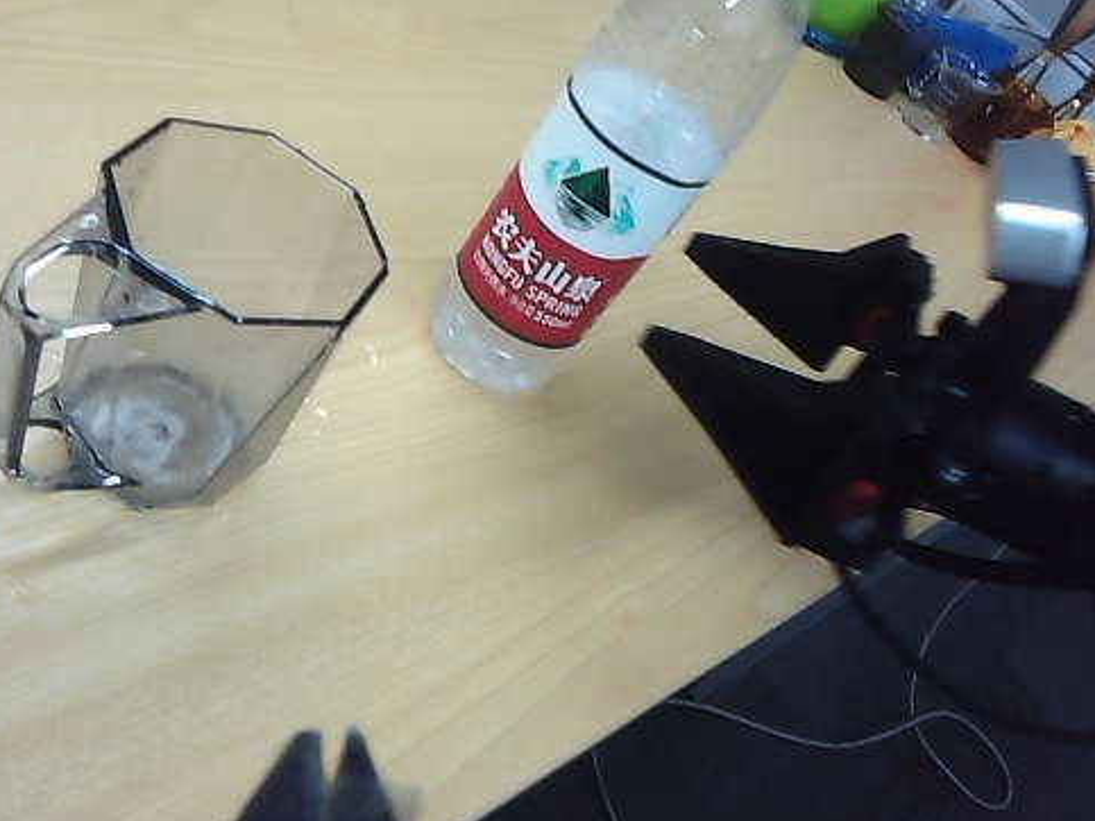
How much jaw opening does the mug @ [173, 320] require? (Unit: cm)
8.8cm.
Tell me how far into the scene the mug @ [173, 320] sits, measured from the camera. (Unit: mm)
259mm.
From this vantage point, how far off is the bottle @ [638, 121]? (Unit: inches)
13.0in.
